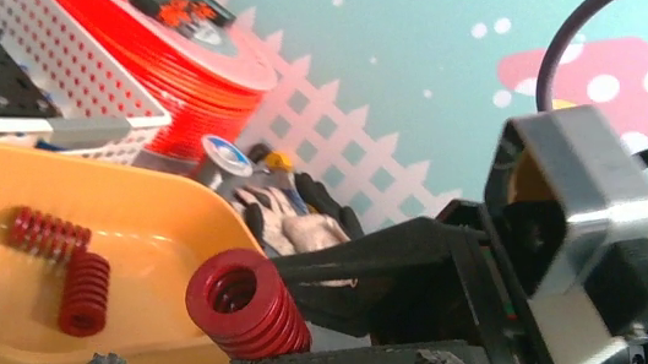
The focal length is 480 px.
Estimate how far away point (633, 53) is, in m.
0.540
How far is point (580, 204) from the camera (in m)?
0.112
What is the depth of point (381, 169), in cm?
70.4
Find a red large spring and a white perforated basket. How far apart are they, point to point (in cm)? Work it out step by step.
Red large spring: at (255, 313), depth: about 13.6 cm
White perforated basket: at (104, 104), depth: about 47.1 cm
Difference across the image: about 22.1 cm
Depth difference = 47.1 - 13.6 = 33.5 cm
Straight-line distance = sqrt(difference across the image^2 + depth difference^2) = sqrt(22.1^2 + 33.5^2) = 40.1 cm
